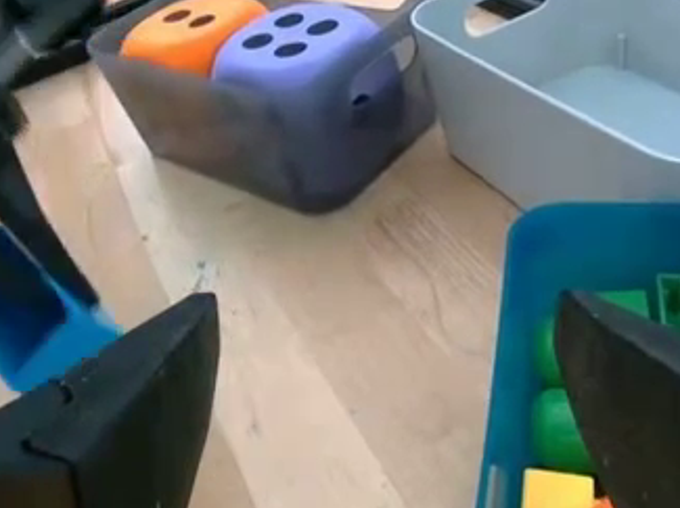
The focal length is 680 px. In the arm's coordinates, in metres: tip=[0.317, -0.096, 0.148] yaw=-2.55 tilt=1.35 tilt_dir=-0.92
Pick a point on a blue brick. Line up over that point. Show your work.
Blue brick: at (17, 314)
Spot straight below the gripper: below the picture
Error right in the picture ≈ -0.132 m
Error up in the picture ≈ 0.090 m
Picture right, in the arm's axes = (cos(yaw), sin(yaw)) = (cos(-2.55), sin(-2.55)) = (-0.830, -0.558)
Picture up, in the arm's axes = (-sin(yaw), cos(yaw)) = (0.558, -0.830)
Move = error right × picture right + error up × picture up = -0.132 × (-0.830, -0.558) + 0.090 × (0.558, -0.830) = (0.160, -0.001) m
Target = tip + move = (0.317, -0.096) + (0.160, -0.001) = (0.477, -0.097) m
Length of the move = √(0.160² + (-0.001)²) = 0.160 m
Lined up before moving (within 0.02 m)? 0.160 ≥ 0.02, so no
